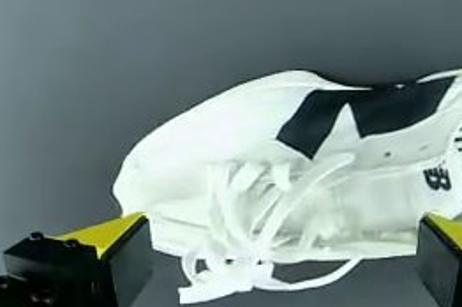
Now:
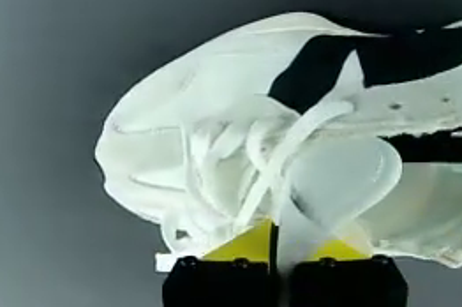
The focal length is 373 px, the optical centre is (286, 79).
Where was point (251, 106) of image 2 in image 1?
[262, 149]
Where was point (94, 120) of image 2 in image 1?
[109, 161]
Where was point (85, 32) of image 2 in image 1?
[102, 80]
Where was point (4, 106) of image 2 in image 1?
[14, 144]
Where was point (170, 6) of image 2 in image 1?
[182, 61]
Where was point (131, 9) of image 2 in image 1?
[146, 62]
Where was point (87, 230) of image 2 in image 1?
hidden
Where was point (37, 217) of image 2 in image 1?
hidden
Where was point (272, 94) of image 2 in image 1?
[279, 138]
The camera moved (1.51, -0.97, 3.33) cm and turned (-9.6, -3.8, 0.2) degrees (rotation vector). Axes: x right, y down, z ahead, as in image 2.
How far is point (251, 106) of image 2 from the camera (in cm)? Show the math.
Same point in image 1: (262, 149)
Lens distortion: small
Corrected for the turn = (262, 149) rotated by (9.6, 3.8, -0.2) degrees = (287, 86)
Parallax in x = 287 − 251 = 36 px
Pixels from centre = 287 − 286 = 1 px
Depth = (focal length × move right − pixels from centre × move ahead) ÷ parallax = (373 × 1.51 − 1 × 3.33) ÷ 36 = (563.23 − 3.33) ÷ 36 = 559.9 ÷ 36 = 15.6 cm
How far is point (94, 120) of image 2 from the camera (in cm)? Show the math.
Same point in image 1: (109, 161)
Lens distortion: too large to triangulate
Depth by eye ≈ 22.7 cm
